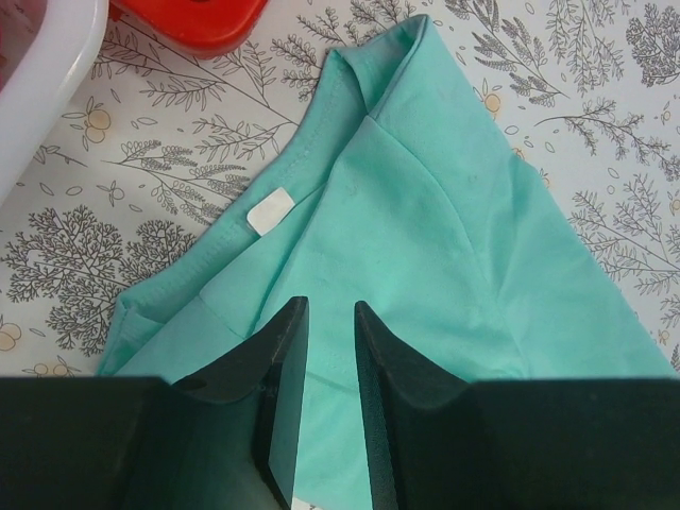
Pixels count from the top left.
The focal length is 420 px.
1. Should the camera swing right or left to bring the white basket at [50, 43] toward the centre of the view?
left
2. Pulling the red tray at [206, 29] to centre it in the picture: is the trailing edge its right or left side?
left
3. Which half of the photo should I crop off to keep the part of the white basket at [50, 43], left or right?
right
